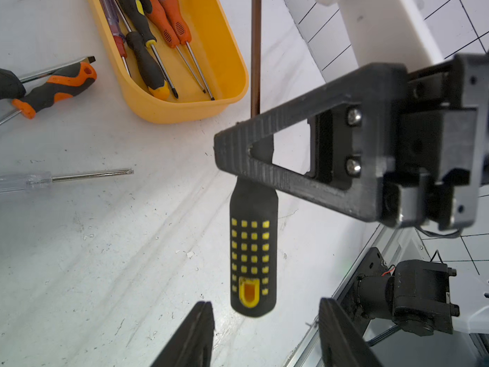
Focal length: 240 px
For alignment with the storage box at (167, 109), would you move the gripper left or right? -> left
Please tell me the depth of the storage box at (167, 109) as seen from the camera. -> about 0.261 m
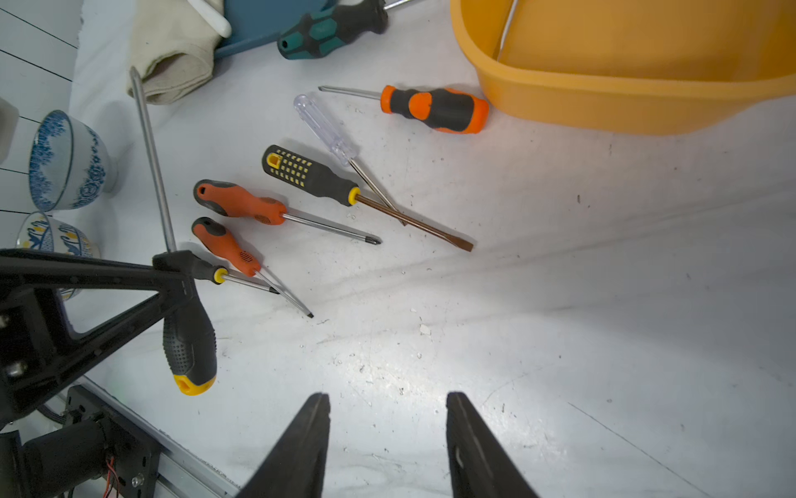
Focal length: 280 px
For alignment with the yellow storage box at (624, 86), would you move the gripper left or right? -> right
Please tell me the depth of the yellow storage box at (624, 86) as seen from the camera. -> about 0.117 m
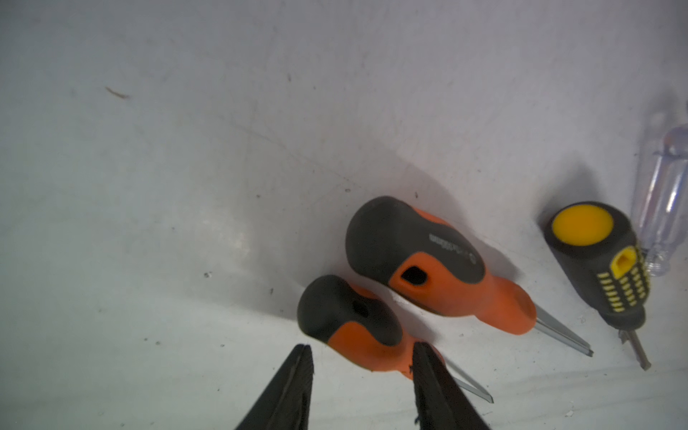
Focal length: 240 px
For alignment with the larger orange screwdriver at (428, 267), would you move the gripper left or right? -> right
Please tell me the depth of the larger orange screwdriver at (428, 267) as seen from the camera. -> about 0.074 m
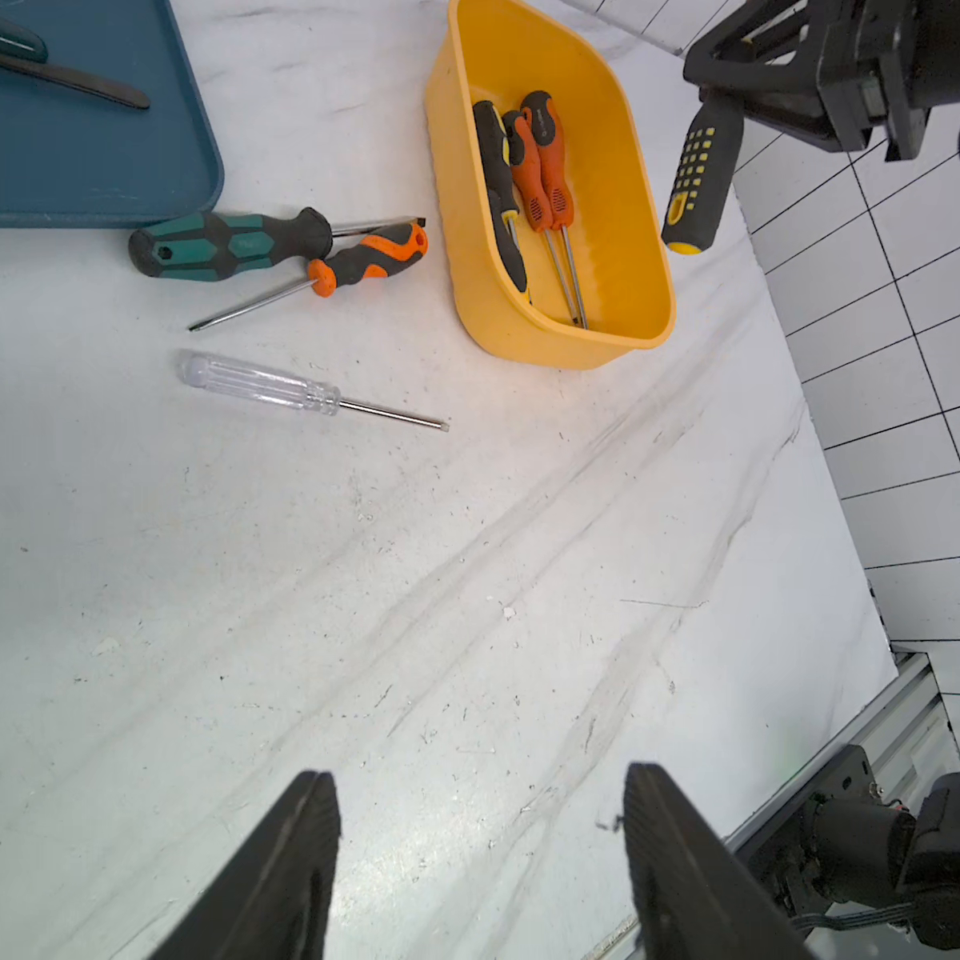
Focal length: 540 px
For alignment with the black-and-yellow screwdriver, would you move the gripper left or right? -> right
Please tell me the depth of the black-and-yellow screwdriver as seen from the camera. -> about 0.242 m
